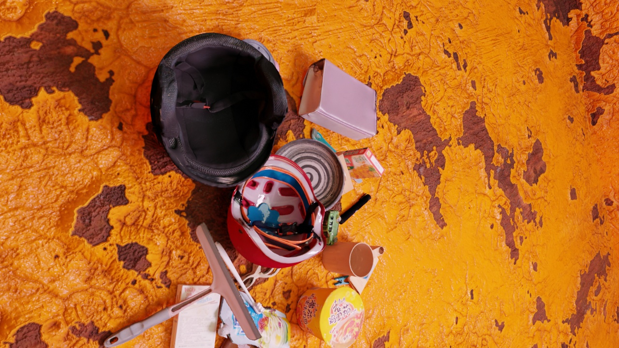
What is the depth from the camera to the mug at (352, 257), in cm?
111.2
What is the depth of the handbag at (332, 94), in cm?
112.5
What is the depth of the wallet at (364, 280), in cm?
117.9
